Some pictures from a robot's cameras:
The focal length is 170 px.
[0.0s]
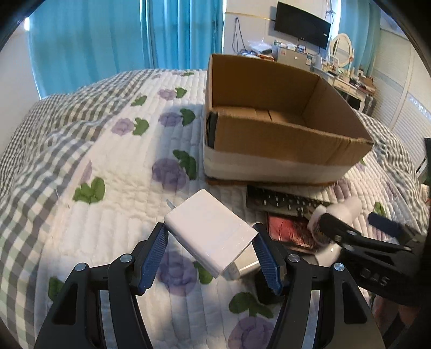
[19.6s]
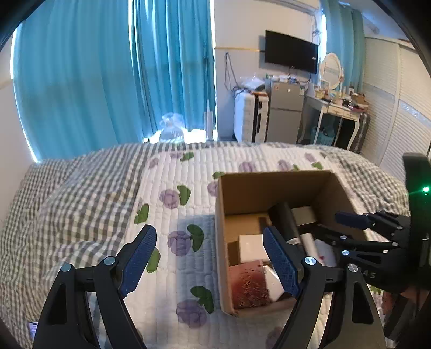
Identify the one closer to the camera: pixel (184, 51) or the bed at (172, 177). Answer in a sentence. Between pixel (184, 51) and the bed at (172, 177), the one more in the foreground is the bed at (172, 177).
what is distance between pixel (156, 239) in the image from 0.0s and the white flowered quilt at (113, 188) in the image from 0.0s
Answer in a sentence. The distance of pixel (156, 239) in the image from 0.0s from the white flowered quilt at (113, 188) in the image from 0.0s is about 3.8 inches.
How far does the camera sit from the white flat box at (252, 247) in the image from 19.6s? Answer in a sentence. Seen from the camera, the white flat box at (252, 247) in the image from 19.6s lies at a depth of 9.4 inches.
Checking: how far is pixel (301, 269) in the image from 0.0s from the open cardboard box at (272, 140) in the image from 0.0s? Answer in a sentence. The segment joining pixel (301, 269) in the image from 0.0s and the open cardboard box at (272, 140) in the image from 0.0s has a length of 4.3 inches.
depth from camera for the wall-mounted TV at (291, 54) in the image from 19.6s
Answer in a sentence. Relative to the camera, the wall-mounted TV at (291, 54) in the image from 19.6s sits at a depth of 51.7 inches.
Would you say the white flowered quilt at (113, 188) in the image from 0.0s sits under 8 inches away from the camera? Yes
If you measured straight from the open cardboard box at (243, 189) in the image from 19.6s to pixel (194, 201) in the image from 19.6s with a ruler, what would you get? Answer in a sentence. distance from the open cardboard box at (243, 189) in the image from 19.6s to pixel (194, 201) in the image from 19.6s is roughly 4.4 inches
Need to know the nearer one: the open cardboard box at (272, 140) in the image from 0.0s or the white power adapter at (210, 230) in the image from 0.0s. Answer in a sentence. Comparing the open cardboard box at (272, 140) in the image from 0.0s with the white power adapter at (210, 230) in the image from 0.0s, the nearer to the camera is the white power adapter.
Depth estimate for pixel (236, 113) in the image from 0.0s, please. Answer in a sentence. The distance between the lens and pixel (236, 113) in the image from 0.0s is 11.5 inches.
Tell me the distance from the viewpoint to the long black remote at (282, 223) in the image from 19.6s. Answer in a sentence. The image puts the long black remote at (282, 223) in the image from 19.6s at a depth of 10.5 inches.
